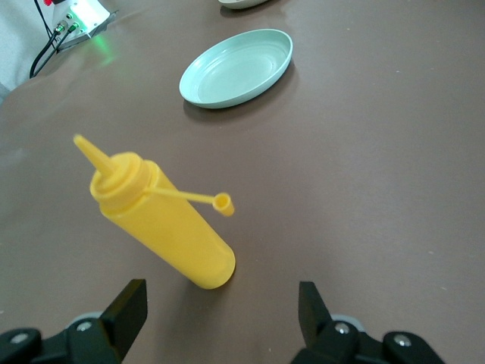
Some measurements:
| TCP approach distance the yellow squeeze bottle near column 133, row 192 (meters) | 0.017 |
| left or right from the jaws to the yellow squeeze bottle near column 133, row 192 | left |
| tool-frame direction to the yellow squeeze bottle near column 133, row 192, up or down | up |
